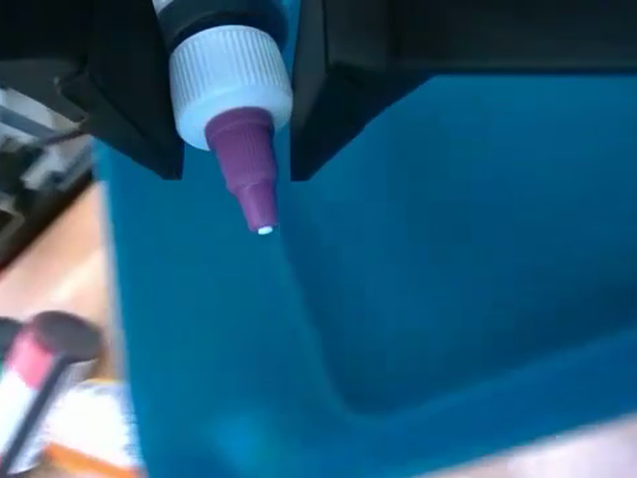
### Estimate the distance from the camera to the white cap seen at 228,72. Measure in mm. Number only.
81

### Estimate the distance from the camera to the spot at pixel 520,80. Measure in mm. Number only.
130

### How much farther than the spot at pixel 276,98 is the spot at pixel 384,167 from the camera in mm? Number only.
62

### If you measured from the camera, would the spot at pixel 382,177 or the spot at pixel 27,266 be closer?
spot at pixel 382,177

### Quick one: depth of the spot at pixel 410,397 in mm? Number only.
124

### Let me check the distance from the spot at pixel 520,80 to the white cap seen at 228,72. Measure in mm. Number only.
92

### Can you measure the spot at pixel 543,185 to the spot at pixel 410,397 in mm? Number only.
68

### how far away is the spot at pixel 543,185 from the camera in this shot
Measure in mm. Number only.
120

